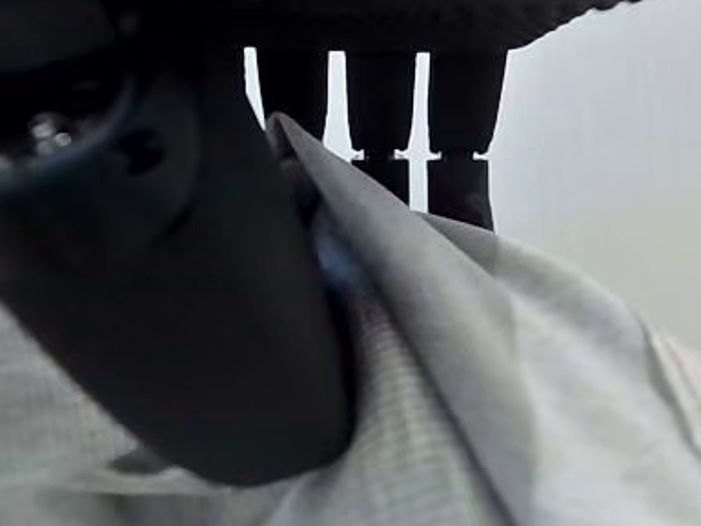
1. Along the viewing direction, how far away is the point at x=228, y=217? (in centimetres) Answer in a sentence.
Its depth is about 6.5 cm.
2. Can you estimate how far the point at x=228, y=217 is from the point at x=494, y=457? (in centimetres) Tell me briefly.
Estimated: 5.2 cm.
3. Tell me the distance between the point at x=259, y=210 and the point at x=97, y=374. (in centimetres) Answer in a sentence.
I get 3.1 cm.
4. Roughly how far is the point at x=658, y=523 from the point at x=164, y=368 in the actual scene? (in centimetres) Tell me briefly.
Approximately 7.5 cm.
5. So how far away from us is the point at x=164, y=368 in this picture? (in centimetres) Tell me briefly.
7.4 cm.
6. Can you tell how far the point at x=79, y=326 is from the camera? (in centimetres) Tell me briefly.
Roughly 6.9 cm from the viewpoint.
